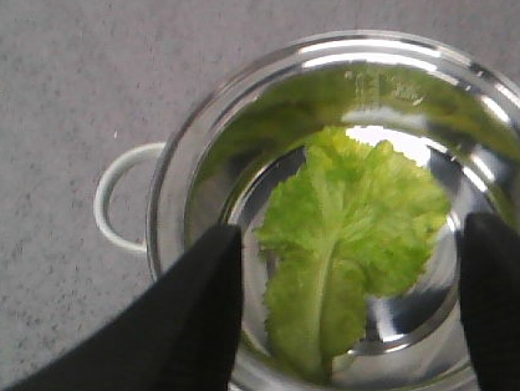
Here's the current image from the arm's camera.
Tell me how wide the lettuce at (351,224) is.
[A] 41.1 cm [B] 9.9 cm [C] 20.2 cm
[B]

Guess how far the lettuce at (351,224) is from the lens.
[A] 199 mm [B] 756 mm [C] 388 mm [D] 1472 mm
[C]

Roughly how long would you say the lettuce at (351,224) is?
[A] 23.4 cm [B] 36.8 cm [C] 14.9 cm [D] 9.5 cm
[C]

